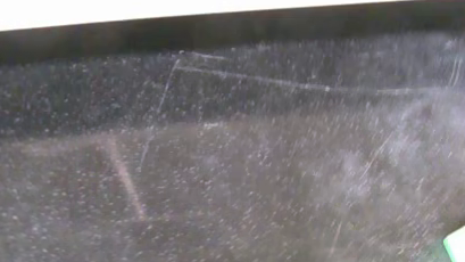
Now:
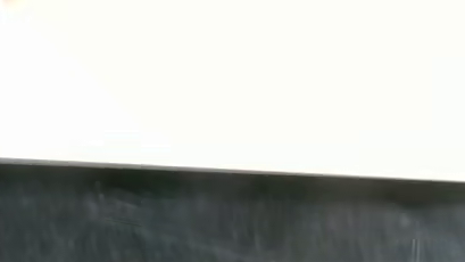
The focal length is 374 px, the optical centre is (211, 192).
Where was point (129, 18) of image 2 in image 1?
out of view
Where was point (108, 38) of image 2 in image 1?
out of view
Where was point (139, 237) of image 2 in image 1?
[217, 78]
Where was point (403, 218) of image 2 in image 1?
[447, 39]
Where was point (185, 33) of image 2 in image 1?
out of view
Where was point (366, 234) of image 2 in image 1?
[410, 57]
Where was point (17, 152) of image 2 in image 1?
[126, 9]
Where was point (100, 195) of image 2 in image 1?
[180, 49]
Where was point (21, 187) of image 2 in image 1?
[118, 51]
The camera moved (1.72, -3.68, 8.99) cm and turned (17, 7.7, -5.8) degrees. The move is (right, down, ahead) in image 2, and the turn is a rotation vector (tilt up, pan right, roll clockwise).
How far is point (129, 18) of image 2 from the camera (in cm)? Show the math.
In image 1: out of view, so can't triangulate
Depth by eye: about 35.0 cm
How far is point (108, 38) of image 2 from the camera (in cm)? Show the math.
In image 1: out of view, so can't triangulate
Depth by eye: about 32.1 cm
